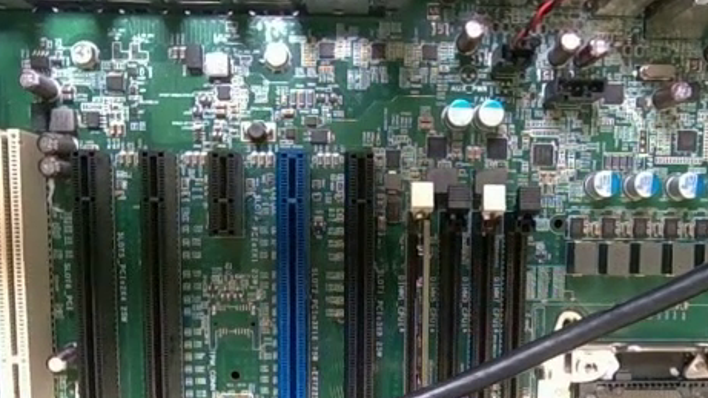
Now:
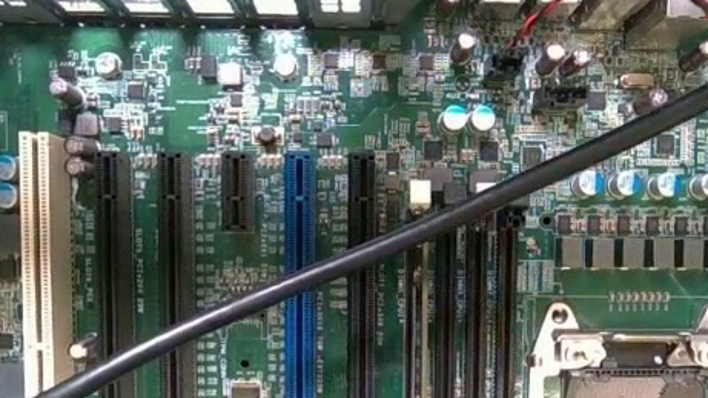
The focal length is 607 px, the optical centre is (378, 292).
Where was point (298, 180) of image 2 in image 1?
[291, 181]
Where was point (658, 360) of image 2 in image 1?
[674, 372]
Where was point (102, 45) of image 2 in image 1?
[77, 33]
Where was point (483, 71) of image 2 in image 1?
[491, 62]
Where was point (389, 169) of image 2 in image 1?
[389, 168]
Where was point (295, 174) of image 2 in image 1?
[288, 174]
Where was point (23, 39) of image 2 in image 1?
out of view
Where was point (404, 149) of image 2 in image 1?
[406, 146]
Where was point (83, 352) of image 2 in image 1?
[62, 365]
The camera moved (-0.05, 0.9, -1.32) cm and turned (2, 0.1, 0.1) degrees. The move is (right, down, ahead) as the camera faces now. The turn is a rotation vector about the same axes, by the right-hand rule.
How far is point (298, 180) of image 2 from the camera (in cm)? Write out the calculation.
In image 1: (291, 181)
Lens distortion: small
Without the rotation = (291, 181) rotated by (-2, -0.1, -0.1) degrees = (290, 203)
Shift in y = 203 - 180 = 23 px
Pixels from centre = 203 - 292 = -89 px
Depth = (focal length · move down - pixels from centre · move ahead) / shift = (607 · 0.9 - (-89) · (-1.32)) / 23 = (546.3 - 117.48) / 23 = 428.82 / 23 = 18.6 cm
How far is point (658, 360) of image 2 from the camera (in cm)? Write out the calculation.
In image 1: (674, 372)
Lens distortion: small
Without the rotation = (674, 372) rotated by (-2, -0.1, -0.1) degrees = (674, 393)
Shift in y = 393 - 360 = 33 px
Pixels from centre = 393 - 292 = 101 px
Depth = (focal length · move down - pixels from centre · move ahead) / shift = (607 · 0.9 - 101 · (-1.32)) / 33 = (546.3 - (-133.32)) / 33 = 679.62 / 33 = 20.6 cm
